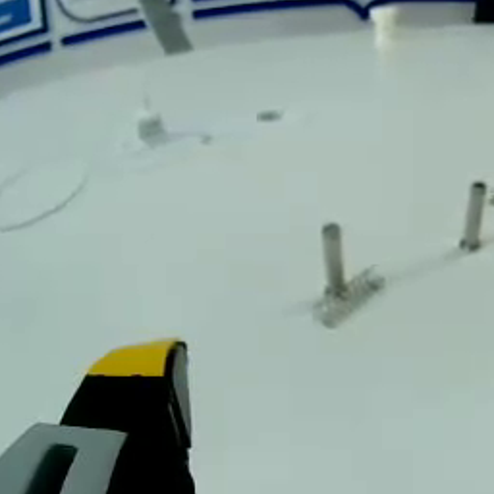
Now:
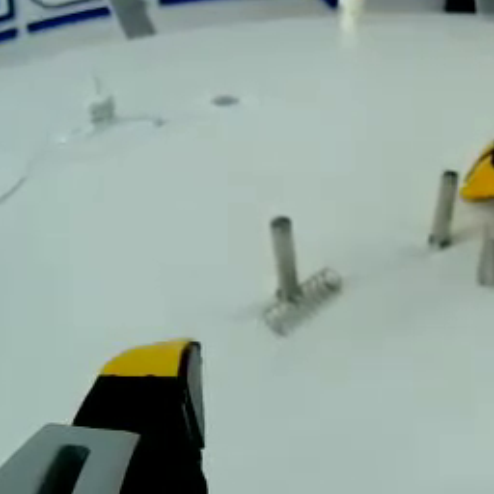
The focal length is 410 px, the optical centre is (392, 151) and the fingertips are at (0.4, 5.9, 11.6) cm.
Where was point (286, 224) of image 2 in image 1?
[336, 230]
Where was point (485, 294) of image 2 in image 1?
out of view
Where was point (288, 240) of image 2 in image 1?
[337, 244]
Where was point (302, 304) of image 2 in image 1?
[349, 301]
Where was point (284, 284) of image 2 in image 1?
[333, 283]
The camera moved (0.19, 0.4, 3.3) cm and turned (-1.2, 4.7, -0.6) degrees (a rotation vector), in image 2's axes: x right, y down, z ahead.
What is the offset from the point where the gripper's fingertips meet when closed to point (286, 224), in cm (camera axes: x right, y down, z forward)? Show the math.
Same point in image 1: (336, 230)
Lens distortion: too large to triangulate
Estimated depth ≈ 20.9 cm
Right of the camera ≈ -5.6 cm
Down from the camera ≈ 3.9 cm
From the fingertips = (right, down, depth) − fingertips = (-5.6, 3.9, 20.9) − (0.4, 5.9, 11.6) = (-6.0, -2.0, 9.3) cm
Between the fingers? no
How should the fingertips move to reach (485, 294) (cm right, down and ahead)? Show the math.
Same point in image 1: out of view, so can't triangulate
Estimated depth ≈ 24.7 cm
Right of the camera ≈ 6.0 cm
Down from the camera ≈ 9.2 cm
From the fingertips = (right, down, depth) − fingertips = (6.0, 9.2, 24.7) − (0.4, 5.9, 11.6) = (5.6, 3.3, 13.1) cm
Between the fingers? no
